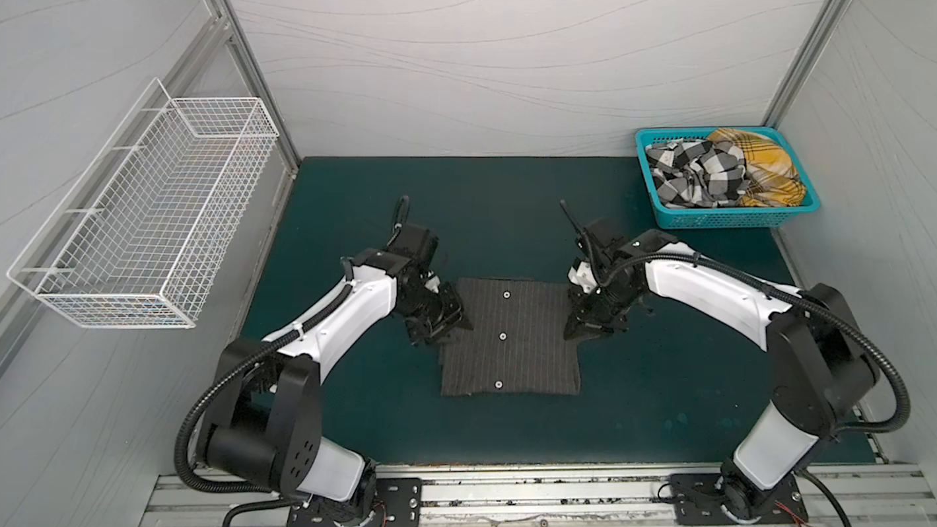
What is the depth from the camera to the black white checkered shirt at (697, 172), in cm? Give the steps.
Edge pixels: (697, 136), (697, 208)
True size ≈ 17.0 cm
Size in pixels = 208 - 136 = 72 px
Focal length ≈ 480 px
Distance = focal length * true size / size in pixels = 480 * 17.0 / 72 = 113.3 cm
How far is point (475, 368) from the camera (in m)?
0.86
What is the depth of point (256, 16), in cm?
97.2
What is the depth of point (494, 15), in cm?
96.6
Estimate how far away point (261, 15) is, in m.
0.97
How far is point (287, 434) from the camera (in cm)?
43.0
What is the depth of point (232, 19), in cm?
95.9
